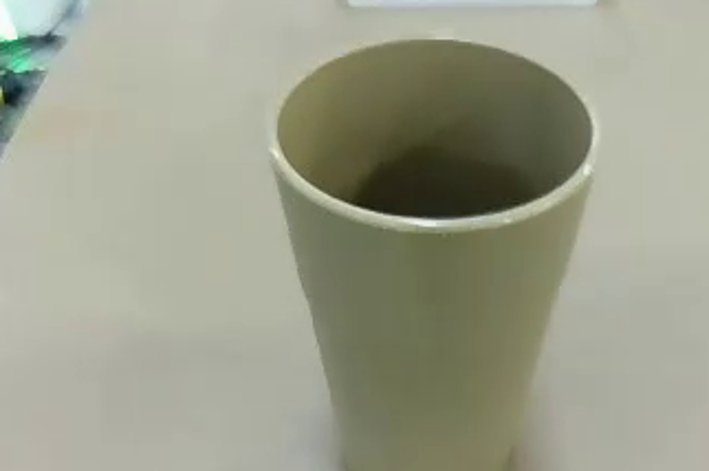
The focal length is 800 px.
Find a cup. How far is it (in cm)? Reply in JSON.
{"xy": [437, 258], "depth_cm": 18.5}
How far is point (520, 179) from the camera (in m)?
0.251
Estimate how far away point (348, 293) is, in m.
0.205
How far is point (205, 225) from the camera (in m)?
0.411
